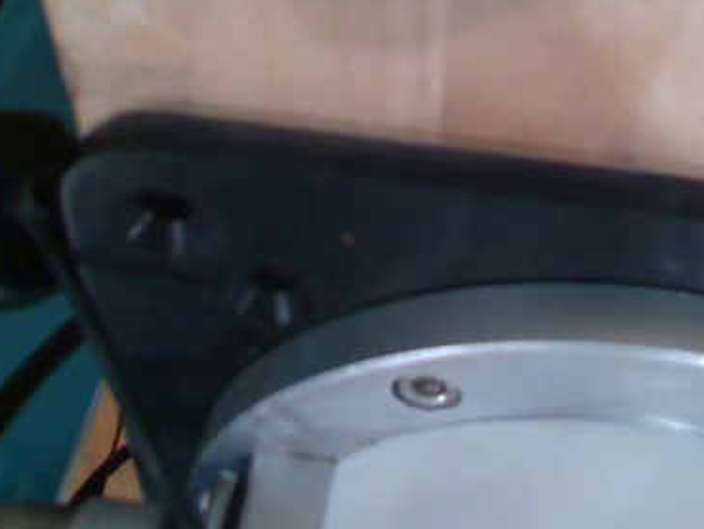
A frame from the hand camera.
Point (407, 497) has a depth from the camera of 0.139 metres.
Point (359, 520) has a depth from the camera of 0.142 metres.
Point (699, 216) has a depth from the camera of 0.124 metres.
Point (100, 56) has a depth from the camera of 0.129 metres.
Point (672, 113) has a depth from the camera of 0.121 metres.
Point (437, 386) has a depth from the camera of 0.142 metres.
